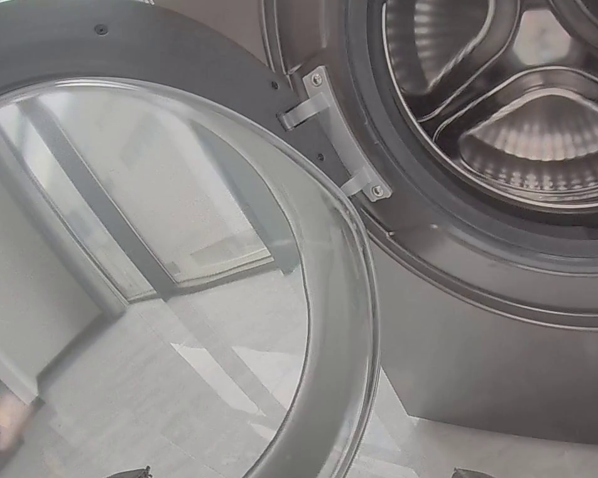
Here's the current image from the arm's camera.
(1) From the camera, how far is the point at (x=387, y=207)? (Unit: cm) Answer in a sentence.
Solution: The z-distance from the camera to the point at (x=387, y=207) is 31.7 cm.
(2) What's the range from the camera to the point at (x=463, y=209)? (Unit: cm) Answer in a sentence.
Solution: The depth of the point at (x=463, y=209) is 27.4 cm.
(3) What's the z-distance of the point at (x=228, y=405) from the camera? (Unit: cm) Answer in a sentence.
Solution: The distance from the camera to the point at (x=228, y=405) is 81.1 cm.
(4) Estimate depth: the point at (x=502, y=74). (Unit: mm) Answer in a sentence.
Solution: The distance between the lens and the point at (x=502, y=74) is 415 mm.
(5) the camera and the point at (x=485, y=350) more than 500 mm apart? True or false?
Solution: false
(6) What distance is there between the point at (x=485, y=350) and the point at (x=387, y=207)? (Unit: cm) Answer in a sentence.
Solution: The direct distance between the point at (x=485, y=350) and the point at (x=387, y=207) works out to 19.8 cm.
